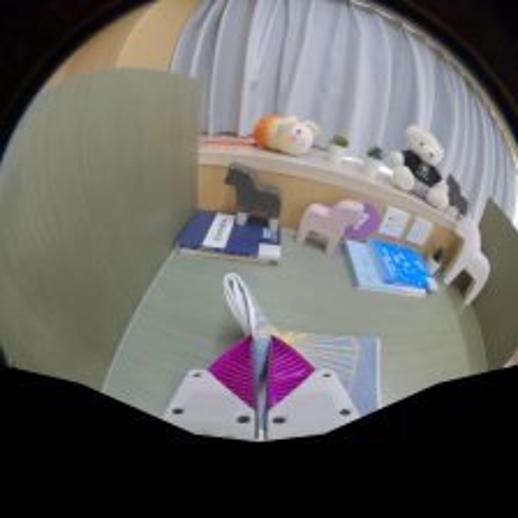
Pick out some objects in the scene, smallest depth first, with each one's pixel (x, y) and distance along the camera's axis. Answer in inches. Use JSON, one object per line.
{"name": "orange and white plush toy", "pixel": [287, 135], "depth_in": 17.4}
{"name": "light blue book", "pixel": [366, 274], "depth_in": 17.5}
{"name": "dark gray horse figurine", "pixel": [250, 195], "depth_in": 17.5}
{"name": "pink horse figurine", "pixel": [329, 223], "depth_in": 18.1}
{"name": "small potted plant", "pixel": [375, 156], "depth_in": 18.2}
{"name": "white card", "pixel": [218, 234], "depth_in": 18.3}
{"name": "dark blue book", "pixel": [211, 232], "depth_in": 18.5}
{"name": "dark blue book", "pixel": [396, 264], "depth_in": 18.5}
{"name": "purple round sign", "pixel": [371, 216], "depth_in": 19.5}
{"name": "small potted plant", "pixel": [338, 146], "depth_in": 19.9}

